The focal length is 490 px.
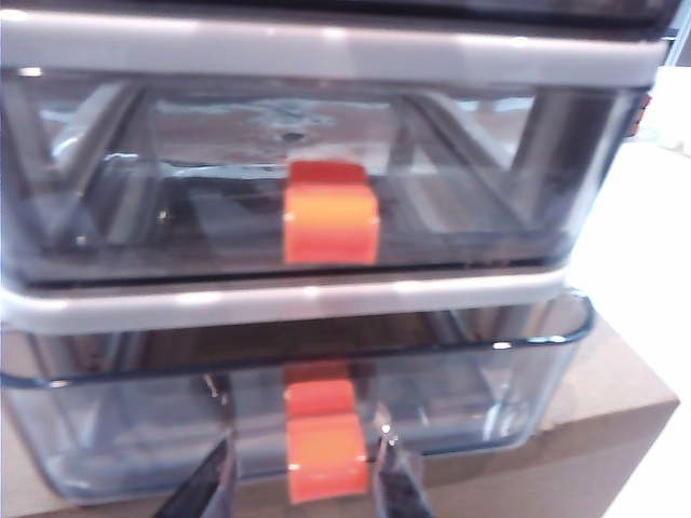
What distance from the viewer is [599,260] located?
0.41 m

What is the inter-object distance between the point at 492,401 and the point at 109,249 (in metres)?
0.11

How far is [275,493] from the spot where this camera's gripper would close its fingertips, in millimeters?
62

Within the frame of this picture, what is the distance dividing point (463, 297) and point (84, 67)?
0.09m

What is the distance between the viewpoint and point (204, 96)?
88 millimetres

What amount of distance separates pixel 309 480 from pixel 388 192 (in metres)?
0.06

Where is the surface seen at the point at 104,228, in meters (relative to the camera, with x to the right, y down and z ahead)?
(-0.050, -0.006, 0.098)

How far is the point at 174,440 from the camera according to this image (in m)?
0.12

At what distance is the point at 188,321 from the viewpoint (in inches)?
4.15

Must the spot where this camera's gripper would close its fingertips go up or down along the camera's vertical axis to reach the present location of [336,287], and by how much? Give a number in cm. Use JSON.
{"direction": "up", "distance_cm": 3.2}

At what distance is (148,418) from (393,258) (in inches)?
2.76

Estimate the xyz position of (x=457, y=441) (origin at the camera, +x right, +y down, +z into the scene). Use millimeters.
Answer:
(30, 54, 146)

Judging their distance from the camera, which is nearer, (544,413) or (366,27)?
(366,27)

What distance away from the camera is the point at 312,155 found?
0.10m

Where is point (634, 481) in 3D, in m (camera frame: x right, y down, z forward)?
(0.136, 0.108, 0.239)

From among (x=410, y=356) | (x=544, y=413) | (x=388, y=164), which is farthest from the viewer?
(x=544, y=413)

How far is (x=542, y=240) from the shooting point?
0.401 ft

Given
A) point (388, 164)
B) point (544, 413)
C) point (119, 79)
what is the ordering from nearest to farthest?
point (119, 79) → point (388, 164) → point (544, 413)

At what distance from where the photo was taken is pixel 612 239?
1.449 ft

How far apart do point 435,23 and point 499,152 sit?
0.03 metres

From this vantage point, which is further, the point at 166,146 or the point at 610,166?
the point at 610,166

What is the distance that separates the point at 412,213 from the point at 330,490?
6.2cm

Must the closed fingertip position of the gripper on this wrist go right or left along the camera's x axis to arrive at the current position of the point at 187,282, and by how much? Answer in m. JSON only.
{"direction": "left", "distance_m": 0.027}

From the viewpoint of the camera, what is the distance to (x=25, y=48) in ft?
0.25

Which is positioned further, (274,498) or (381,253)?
(274,498)

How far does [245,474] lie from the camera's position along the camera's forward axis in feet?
0.43

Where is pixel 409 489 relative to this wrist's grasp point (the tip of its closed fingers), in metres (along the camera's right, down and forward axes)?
(0.018, 0.000, -0.014)
